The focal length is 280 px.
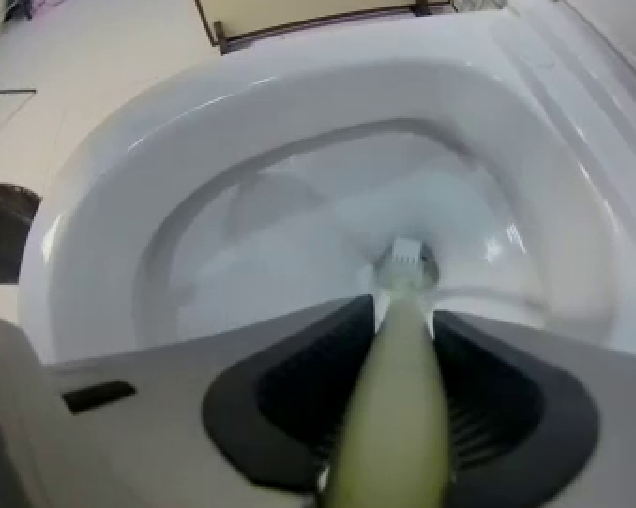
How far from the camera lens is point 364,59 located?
0.592ft

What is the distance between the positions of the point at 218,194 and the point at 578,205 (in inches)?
13.09

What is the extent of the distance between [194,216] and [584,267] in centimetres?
35.2

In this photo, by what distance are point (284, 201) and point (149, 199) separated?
0.496 ft

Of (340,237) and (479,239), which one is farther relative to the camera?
(340,237)

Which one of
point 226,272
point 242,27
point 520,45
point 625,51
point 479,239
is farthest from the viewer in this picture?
point 242,27

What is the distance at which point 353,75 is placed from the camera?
19.0 centimetres

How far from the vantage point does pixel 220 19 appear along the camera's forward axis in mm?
671

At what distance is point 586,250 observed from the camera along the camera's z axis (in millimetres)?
155

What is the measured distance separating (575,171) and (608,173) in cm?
2.6

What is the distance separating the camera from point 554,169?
0.548 ft

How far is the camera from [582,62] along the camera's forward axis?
0.127m

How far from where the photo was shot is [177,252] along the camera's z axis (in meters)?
0.290

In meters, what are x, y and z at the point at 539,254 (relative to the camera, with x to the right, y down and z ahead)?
(0.204, 0.013, 0.220)

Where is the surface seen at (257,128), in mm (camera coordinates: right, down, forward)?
(-53, -98, 219)

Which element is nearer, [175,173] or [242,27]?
[175,173]

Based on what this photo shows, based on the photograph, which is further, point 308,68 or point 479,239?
point 479,239

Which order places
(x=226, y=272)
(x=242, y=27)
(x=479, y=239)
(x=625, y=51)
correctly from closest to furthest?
(x=625, y=51)
(x=479, y=239)
(x=226, y=272)
(x=242, y=27)

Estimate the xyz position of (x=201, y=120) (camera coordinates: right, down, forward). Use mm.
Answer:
(-88, -90, 191)

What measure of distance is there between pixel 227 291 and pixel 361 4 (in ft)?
3.075

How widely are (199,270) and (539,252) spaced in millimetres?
345

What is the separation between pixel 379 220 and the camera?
1.202 feet

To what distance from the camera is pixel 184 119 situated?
18.5cm
